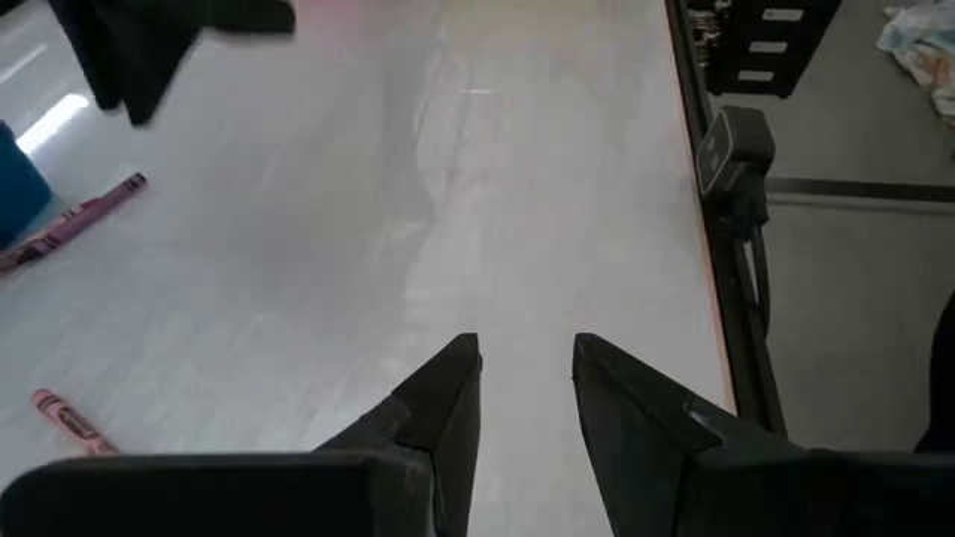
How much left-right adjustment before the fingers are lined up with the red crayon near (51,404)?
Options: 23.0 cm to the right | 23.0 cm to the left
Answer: 23.0 cm to the left
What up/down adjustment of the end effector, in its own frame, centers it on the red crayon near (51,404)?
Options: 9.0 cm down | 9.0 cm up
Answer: 9.0 cm down
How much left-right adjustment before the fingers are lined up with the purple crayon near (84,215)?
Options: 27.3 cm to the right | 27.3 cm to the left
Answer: 27.3 cm to the left
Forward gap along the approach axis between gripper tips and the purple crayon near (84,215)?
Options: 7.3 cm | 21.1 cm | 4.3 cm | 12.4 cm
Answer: 21.1 cm
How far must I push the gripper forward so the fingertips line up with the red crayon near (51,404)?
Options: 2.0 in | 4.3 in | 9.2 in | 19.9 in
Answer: 4.3 in
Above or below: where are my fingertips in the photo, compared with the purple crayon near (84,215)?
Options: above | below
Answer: below
